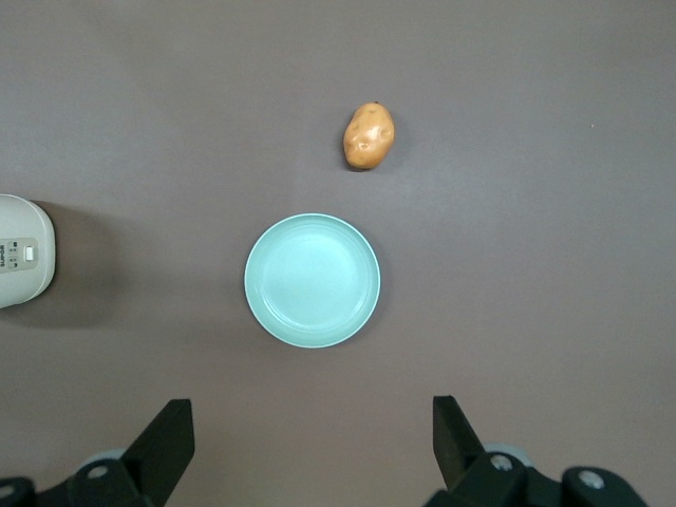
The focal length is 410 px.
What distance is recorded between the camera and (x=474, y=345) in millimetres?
623

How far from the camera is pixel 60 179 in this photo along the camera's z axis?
0.611 metres

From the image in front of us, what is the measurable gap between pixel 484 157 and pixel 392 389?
378mm

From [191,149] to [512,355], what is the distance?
0.579 metres

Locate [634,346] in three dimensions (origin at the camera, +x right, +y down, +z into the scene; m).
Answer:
(0.449, 0.143, 0.621)

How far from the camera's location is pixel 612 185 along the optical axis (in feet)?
1.984

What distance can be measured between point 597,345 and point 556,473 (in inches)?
8.40

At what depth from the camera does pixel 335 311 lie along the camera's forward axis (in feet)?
2.004

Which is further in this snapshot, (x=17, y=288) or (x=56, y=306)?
(x=56, y=306)

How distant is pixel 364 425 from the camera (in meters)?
0.633

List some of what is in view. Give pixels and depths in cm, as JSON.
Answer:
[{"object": "cooker", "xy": [20, 264], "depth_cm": 53.6}]

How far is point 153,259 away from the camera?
0.618 metres

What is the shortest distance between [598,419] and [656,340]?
151mm

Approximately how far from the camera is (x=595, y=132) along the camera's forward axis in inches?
23.61

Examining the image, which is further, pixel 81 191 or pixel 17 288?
pixel 81 191

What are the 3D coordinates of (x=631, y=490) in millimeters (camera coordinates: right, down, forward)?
(61, 50, 86)

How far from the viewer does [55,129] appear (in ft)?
1.987
